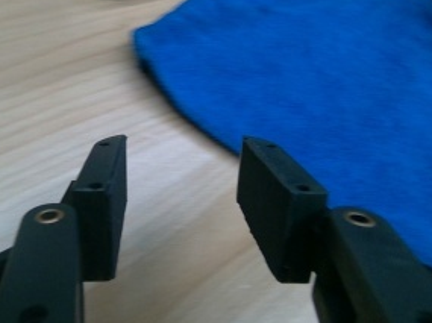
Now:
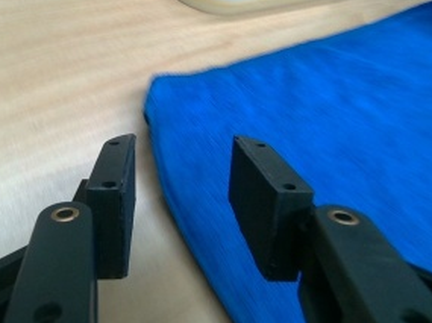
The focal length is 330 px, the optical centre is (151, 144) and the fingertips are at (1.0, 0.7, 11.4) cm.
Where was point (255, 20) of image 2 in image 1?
[155, 2]
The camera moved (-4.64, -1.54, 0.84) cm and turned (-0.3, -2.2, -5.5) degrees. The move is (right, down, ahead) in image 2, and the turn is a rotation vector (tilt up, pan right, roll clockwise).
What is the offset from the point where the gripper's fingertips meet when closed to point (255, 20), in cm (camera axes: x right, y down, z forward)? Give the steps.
Match in image 1: (155, 2)
Lens distortion: small
With the camera's turn undone = (155, 2) rotated by (0.3, 2.2, 5.5) degrees = (181, 1)
Shift in x = 181 - 255 = -74 px
Pixels from centre = 181 - 151 = 30 px
Depth = (focal length * move right - pixels from centre * move ahead) / shift = (330 * (-4.64) - 30 * 0.84) / (-74) = (-1531.2 - 25.2) / (-74) = -1556.4 / (-74) = 21.0 cm
Right of the camera = (x - centre x) * depth / focal length = (255 - 151) * 21.0 / 330 = 6.6 cm
Down from the camera = (y - centre y) * depth / focal length = (20 - 144) * 21.0 / 330 = -7.9 cm
Offset = (right, down, depth) - fingertips = (6.6, -7.9, 21.0) - (1.0, 0.7, 11.4) = (5.6, -8.6, 9.6) cm
Is that point where the fingertips would close? no
